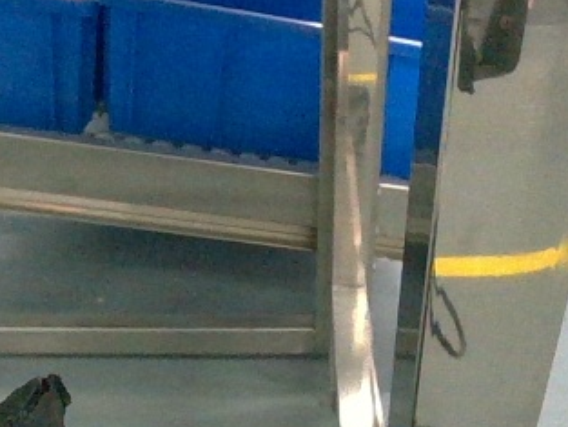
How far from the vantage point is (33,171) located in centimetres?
85.5

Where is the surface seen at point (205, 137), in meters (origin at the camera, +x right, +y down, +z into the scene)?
(-0.096, -0.093, 0.898)

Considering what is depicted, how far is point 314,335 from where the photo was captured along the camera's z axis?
0.910m

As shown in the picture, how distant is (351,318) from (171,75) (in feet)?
1.149

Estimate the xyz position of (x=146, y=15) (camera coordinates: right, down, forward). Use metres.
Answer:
(-0.153, -0.219, 0.814)

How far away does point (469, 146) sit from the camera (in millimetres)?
175

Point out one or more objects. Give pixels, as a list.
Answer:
- steel rack post [492, 255]

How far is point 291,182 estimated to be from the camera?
85.8cm

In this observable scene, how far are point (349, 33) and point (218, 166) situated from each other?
23.1 centimetres

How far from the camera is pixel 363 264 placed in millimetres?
795

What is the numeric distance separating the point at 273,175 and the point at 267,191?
2.3cm

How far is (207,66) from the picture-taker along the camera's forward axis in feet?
2.786

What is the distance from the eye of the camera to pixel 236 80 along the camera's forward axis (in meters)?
0.862

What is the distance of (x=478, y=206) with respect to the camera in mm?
183

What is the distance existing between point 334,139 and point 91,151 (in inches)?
11.14
